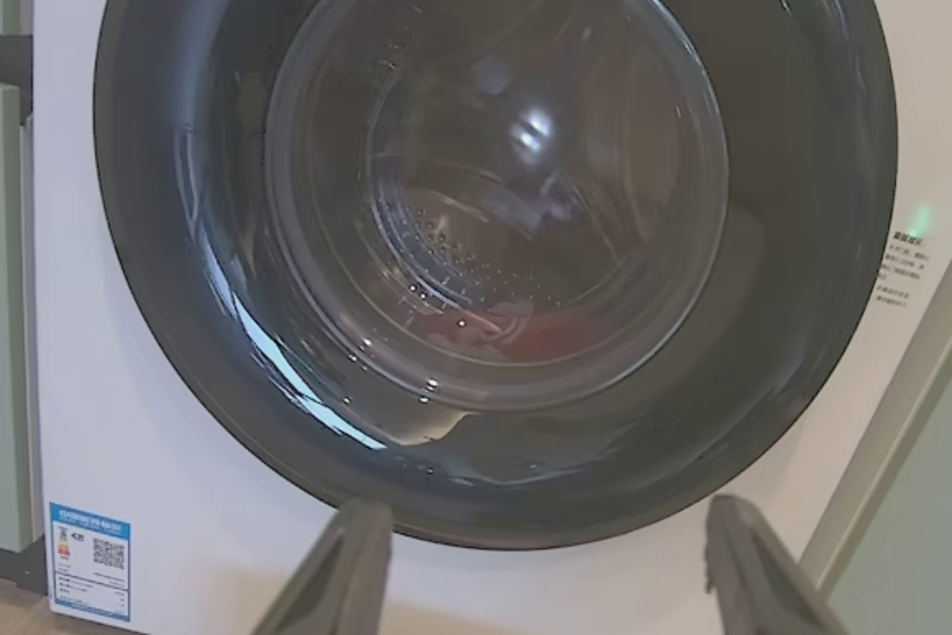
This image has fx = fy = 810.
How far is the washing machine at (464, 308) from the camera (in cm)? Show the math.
Physical size ≈ 61.4 cm
Opposite edges: (35, 308), (923, 308)
Size in pixels = 923 - 35 = 888 px
Distance from the camera = focal length · physical size / size in pixels = 810 · 61.4 / 888 = 56.0 cm
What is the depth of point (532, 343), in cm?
56.8
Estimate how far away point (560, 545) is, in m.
0.583
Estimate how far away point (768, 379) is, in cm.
52.3
